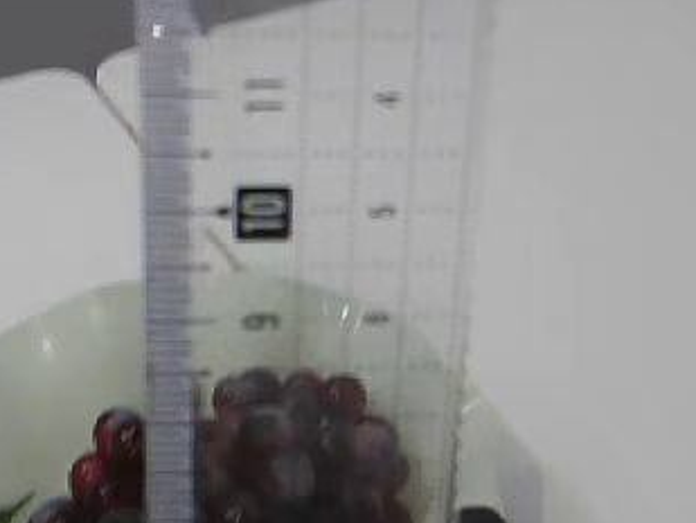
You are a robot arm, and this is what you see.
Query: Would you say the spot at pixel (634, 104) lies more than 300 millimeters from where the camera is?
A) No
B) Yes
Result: B
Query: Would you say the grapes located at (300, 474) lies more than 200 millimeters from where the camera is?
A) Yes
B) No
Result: B
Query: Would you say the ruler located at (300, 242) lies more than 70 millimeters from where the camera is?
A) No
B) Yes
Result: B
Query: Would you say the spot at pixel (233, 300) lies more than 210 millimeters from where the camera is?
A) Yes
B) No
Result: B
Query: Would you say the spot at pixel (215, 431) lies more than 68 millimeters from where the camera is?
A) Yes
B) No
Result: A
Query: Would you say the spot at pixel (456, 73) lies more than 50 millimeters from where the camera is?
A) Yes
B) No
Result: A
